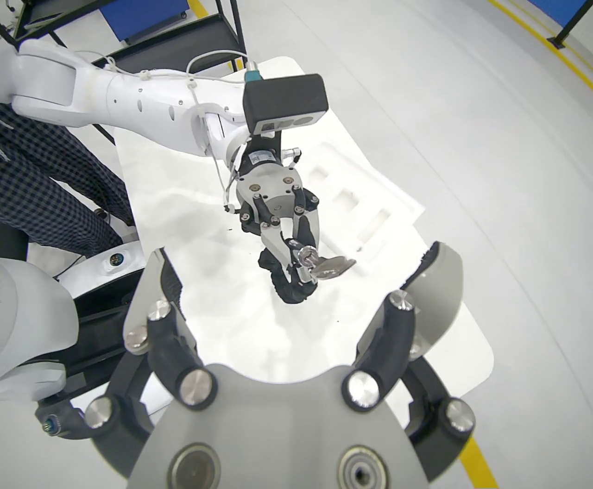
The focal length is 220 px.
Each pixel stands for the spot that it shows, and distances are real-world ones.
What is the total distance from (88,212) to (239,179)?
2.877 feet

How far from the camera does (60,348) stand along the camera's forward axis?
16.01 inches

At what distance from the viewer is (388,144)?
4.298 ft

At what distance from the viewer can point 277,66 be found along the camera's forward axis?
0.674 m

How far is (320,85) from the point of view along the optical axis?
179mm

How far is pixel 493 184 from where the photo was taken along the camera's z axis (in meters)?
1.200

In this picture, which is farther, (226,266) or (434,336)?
(226,266)

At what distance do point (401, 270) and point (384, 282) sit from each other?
5.0cm

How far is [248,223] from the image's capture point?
9.21 inches

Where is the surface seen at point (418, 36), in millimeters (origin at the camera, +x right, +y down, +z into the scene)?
(1030, -1537, 1592)

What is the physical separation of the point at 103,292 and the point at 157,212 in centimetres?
43.9

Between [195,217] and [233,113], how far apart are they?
32.1cm

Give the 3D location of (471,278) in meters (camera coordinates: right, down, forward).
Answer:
(0.926, 0.229, 1.054)

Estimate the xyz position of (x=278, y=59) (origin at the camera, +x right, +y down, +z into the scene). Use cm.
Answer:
(-2.9, -54.8, 67.9)

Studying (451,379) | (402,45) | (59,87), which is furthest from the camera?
(402,45)

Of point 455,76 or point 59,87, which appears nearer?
point 59,87

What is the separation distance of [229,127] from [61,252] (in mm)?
1366

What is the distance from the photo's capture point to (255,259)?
1.660 ft

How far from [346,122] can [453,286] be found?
4.890 feet

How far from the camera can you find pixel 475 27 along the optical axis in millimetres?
1626

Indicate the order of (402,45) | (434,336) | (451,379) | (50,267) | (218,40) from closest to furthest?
(434,336)
(451,379)
(218,40)
(50,267)
(402,45)

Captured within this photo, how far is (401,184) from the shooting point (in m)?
1.229

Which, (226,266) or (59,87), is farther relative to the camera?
(226,266)
